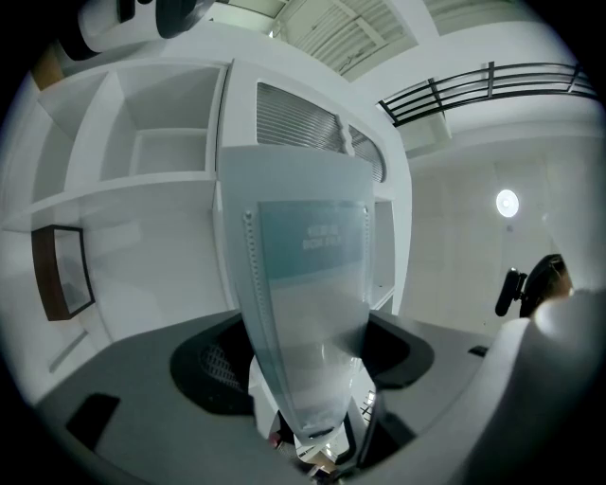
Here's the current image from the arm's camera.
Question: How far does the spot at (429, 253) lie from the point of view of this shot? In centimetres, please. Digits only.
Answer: 278.5

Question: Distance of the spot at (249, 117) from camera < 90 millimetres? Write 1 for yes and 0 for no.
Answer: 0

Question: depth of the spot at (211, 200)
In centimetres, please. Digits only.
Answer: 28.6

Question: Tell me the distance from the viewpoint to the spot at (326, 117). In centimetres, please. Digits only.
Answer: 30.9

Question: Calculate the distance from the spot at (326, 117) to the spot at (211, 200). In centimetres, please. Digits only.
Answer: 35.8

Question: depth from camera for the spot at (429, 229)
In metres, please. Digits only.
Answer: 2.727

